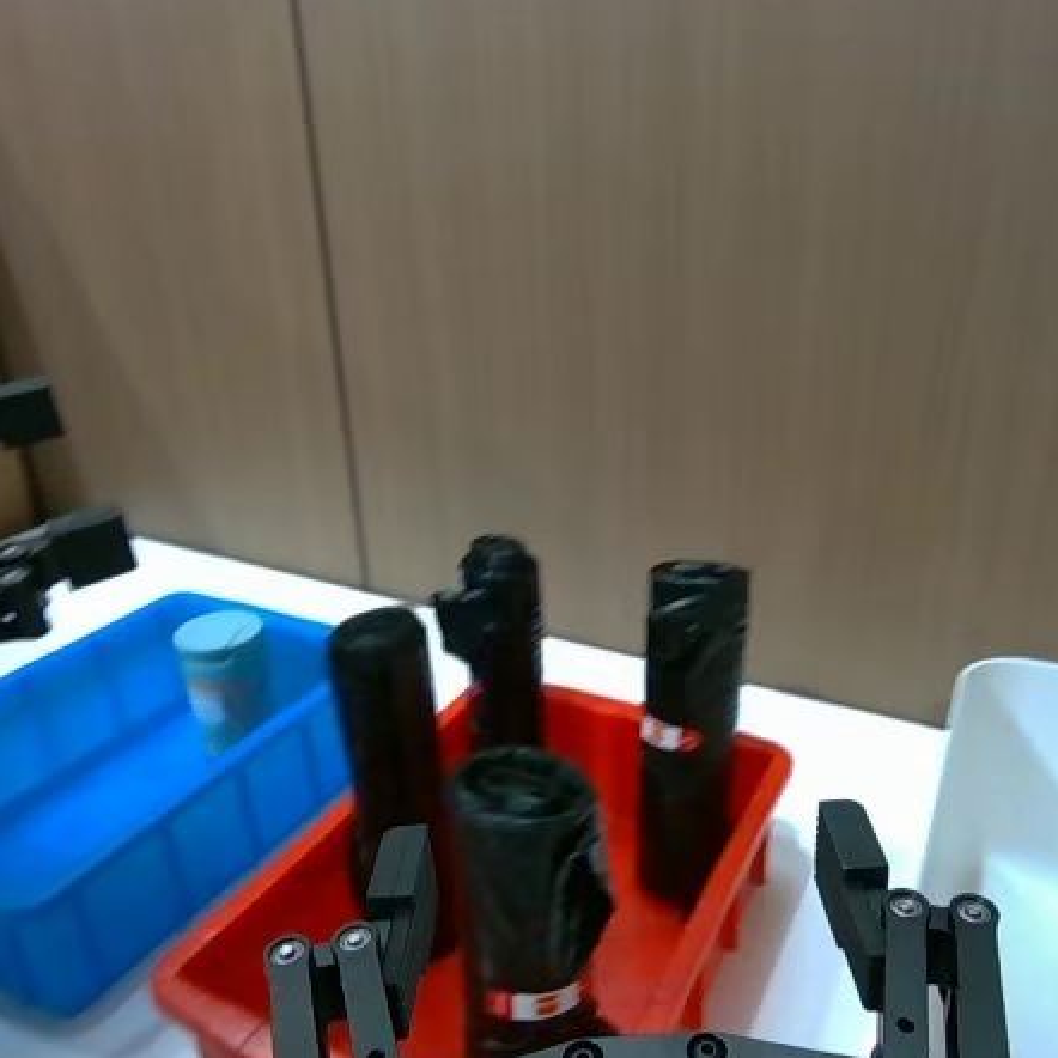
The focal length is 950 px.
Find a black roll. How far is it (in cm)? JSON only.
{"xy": [695, 628], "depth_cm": 40.5}
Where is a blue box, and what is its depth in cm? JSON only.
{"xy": [51, 822], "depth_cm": 51.4}
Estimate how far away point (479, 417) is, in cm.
66.1
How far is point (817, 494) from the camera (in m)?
0.570
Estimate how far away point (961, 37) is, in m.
0.449
